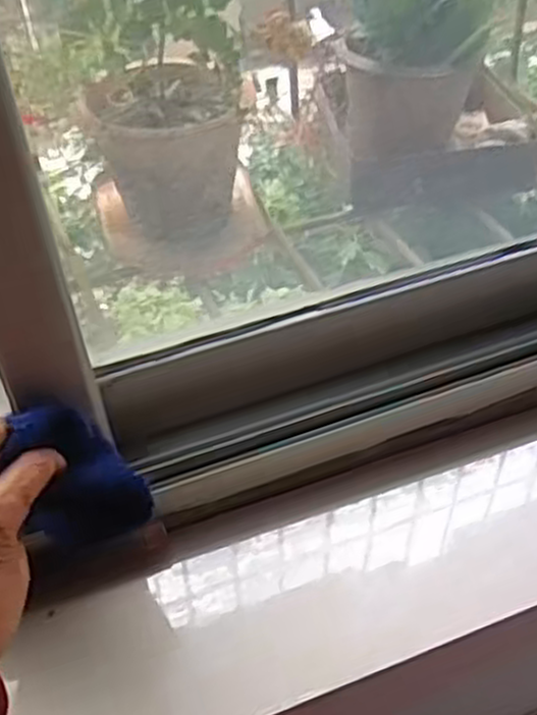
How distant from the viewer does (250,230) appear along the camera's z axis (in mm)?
942

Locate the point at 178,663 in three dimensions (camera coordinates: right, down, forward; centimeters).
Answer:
(-5.6, 18.9, 48.5)

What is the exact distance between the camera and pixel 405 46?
93.3cm

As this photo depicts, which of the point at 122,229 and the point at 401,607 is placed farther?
the point at 122,229

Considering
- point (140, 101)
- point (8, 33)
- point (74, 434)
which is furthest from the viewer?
point (140, 101)

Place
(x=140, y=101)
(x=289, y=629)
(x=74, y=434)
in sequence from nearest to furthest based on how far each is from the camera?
(x=74, y=434), (x=289, y=629), (x=140, y=101)

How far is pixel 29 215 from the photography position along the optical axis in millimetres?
378

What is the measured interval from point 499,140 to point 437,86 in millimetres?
112

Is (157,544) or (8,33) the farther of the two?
(8,33)

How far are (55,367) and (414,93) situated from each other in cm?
63.4

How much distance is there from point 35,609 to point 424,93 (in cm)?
69.6

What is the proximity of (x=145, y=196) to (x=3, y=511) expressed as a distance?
563mm

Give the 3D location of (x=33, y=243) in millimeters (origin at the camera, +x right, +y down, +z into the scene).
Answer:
(-108, -51, 387)

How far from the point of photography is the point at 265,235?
0.939 m

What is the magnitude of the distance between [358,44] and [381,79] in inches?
2.88

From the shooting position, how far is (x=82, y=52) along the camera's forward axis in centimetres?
81.1

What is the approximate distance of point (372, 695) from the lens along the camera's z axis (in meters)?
1.179

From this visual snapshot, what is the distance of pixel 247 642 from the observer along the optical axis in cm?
48.6

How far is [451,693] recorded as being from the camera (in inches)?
47.30

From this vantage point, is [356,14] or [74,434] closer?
[74,434]

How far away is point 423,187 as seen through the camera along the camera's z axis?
0.942m

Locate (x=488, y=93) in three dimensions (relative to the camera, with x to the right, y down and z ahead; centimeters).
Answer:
(28.2, -33.5, 106.1)

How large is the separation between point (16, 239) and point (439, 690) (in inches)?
42.02
